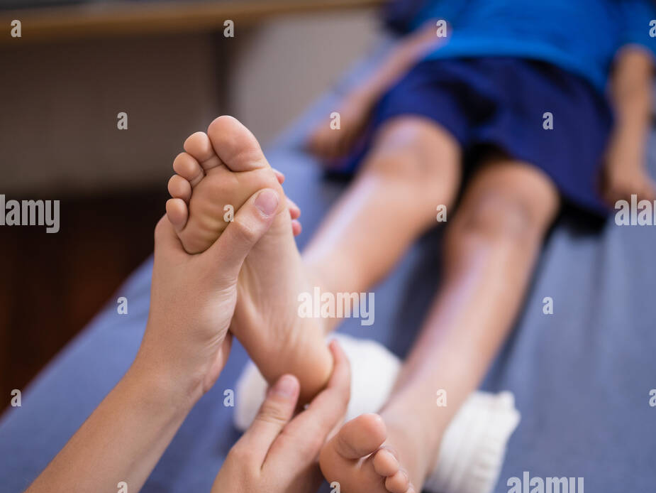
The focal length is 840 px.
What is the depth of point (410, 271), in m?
1.051
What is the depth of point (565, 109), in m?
1.081
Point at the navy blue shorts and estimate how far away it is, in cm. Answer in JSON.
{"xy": [508, 118], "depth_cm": 104.4}
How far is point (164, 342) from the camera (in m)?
0.688
